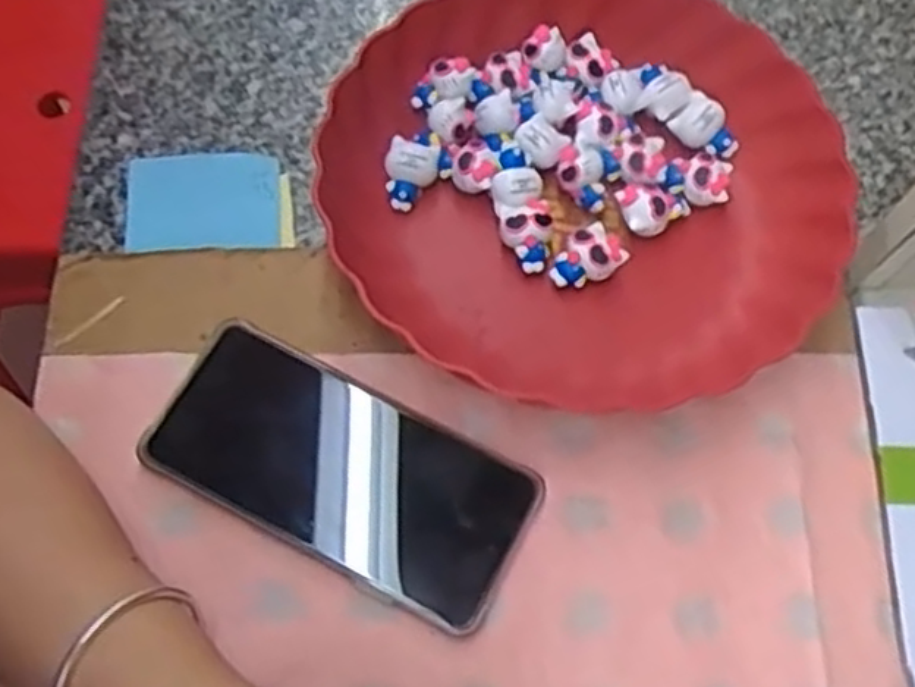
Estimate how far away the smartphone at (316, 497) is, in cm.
42.6
